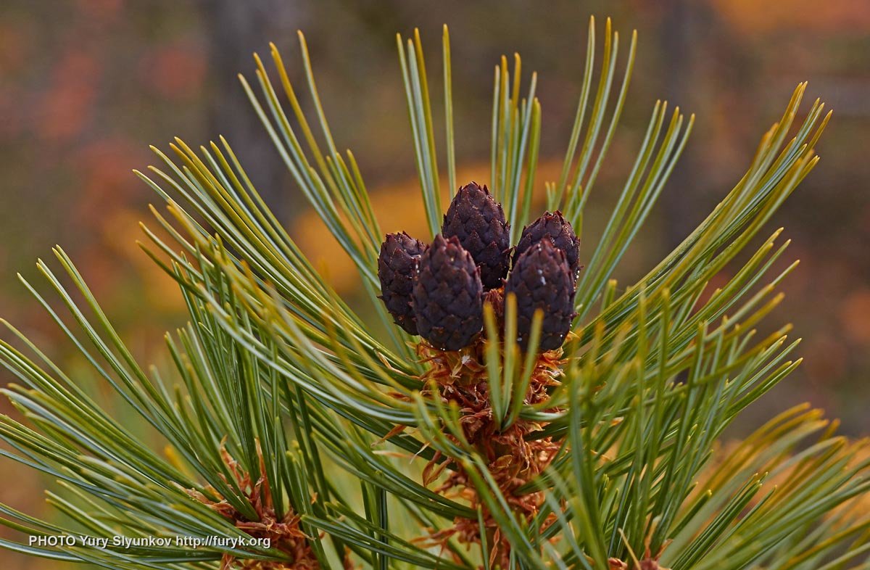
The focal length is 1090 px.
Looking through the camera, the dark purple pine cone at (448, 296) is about 0.228 m away.
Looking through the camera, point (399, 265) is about 0.247 m away.
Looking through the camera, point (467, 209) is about 0.251 m away.
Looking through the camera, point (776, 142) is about 0.238 m away.
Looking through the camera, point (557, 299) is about 0.229 m away.
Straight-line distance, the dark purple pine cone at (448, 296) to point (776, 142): 0.080 m.
